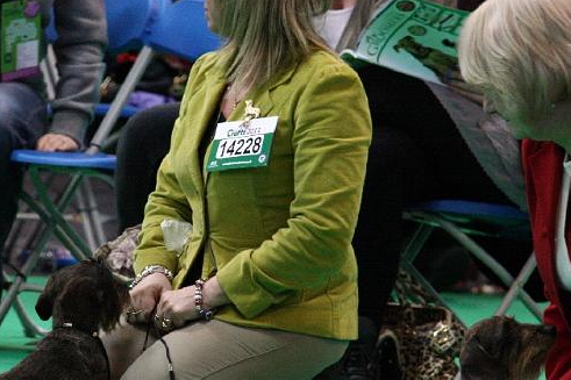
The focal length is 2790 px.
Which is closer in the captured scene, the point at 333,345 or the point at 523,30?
the point at 523,30

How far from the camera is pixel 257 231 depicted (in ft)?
22.8

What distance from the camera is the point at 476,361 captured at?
5.45m

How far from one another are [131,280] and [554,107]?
7.44 ft

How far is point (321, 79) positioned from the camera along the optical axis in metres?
6.80

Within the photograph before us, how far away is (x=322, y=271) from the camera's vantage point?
267 inches

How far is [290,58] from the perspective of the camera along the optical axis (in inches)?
276

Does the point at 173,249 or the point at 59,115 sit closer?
the point at 173,249

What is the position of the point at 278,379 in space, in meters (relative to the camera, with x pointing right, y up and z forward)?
(-0.02, -0.48, 7.09)

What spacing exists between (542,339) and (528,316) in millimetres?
8552

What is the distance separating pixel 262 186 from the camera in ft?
22.6

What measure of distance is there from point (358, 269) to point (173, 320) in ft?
3.83

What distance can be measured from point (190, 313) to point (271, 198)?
37cm

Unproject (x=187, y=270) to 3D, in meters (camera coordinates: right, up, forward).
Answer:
(-0.25, -0.21, 7.22)

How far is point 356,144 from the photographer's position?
22.2 ft

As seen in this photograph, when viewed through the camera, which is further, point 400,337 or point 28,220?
point 28,220

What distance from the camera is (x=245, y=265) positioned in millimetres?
6763

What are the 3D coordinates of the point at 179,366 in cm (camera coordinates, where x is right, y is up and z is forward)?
(-26, -44, 699)

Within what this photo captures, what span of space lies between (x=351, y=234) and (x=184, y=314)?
510 millimetres

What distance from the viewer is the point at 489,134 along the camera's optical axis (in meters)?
8.18

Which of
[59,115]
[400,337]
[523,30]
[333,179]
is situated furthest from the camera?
[59,115]

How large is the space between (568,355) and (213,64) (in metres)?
1.85

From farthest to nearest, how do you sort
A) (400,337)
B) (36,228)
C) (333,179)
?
(36,228)
(400,337)
(333,179)
